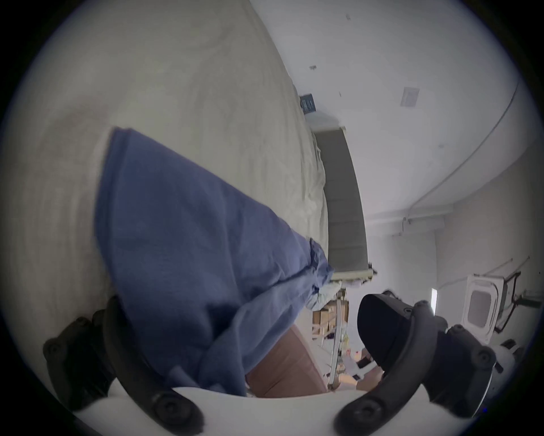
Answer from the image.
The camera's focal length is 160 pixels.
> How far are the spot at pixel (x=404, y=178) and the spot at pixel (x=411, y=185) from each other?
A) 29.0 cm
B) 43.6 cm
B
> From where this photo was taken, how far away is the spot at pixel (x=278, y=174)?
A) 27.7 cm
B) 53.6 cm
A
> Using depth, how far is the spot at pixel (x=306, y=193) from the spot at pixel (x=407, y=187)?
A) 142.1 cm
B) 307.1 cm
C) 65.8 cm
B
> distance camera the spot at pixel (x=404, y=178)
A) 204.3 cm
B) 354.6 cm
C) 1068.9 cm
D) 615.7 cm
A
> How much more distant from the viewpoint is the spot at pixel (x=407, y=187) than the spot at pixel (x=209, y=280)?
A) 224.4 cm
B) 440.1 cm
C) 862.9 cm
A
> Range to the spot at pixel (x=306, y=193)?
A) 16.0 cm
B) 8.6 cm
C) 55.3 cm
D) 29.8 cm
C
> How far into the scene is the spot at pixel (x=341, y=245), counting from the camera?
A) 97.7 cm
B) 161.4 cm
C) 59.1 cm
A
